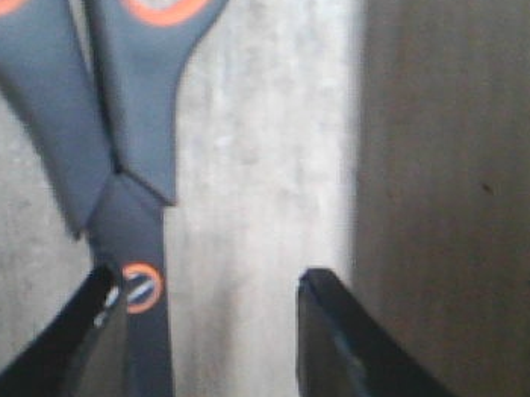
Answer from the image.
Q1. Report the horizontal and vertical correction that brings the gripper in line with the scissors at pixel x=99, y=115.
1. right by 27 mm, up by 18 mm
2. left by 27 mm, up by 18 mm
A1. 2

Q2. Robot, how far forward along the gripper's axis is the scissors at pixel x=99, y=115 from your fingertips?
1. 31 mm
2. 21 mm
3. 46 mm
4. 68 mm
A2. 3

